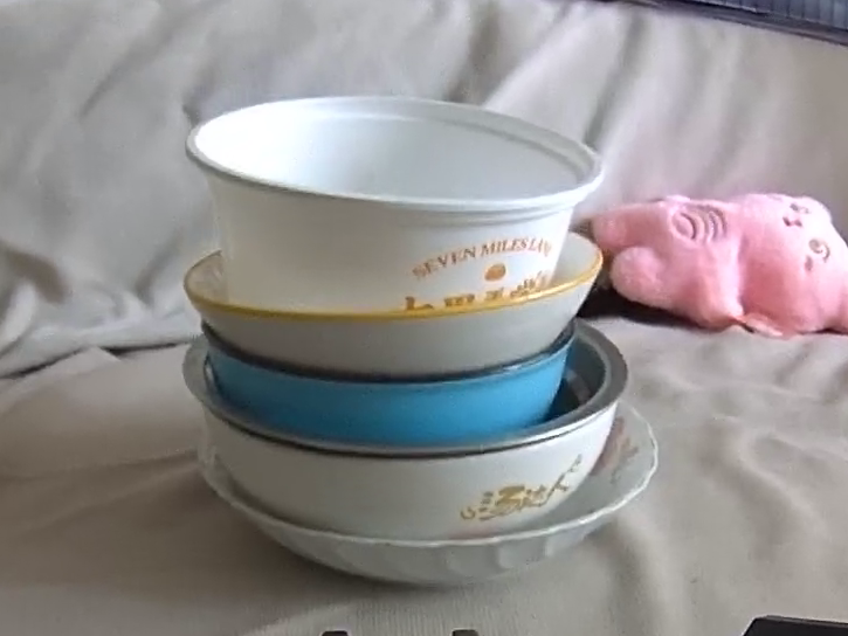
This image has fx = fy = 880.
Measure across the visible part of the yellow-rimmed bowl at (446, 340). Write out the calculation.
Real size ~ 13.0 cm
Edges: (207, 322), (584, 300)
Size in pixels = sqrt((584 - 207)**2 + (322 - 300)**2) = 378 px
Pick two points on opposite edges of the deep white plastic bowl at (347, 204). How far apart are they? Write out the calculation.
Real size ~ 11.6 cm
Edges: (213, 204), (579, 204)
Size in pixels = 579 - 213 = 366 px
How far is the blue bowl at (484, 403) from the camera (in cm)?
31.1
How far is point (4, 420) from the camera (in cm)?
48.1
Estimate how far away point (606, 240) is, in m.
0.688
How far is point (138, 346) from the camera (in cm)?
61.6
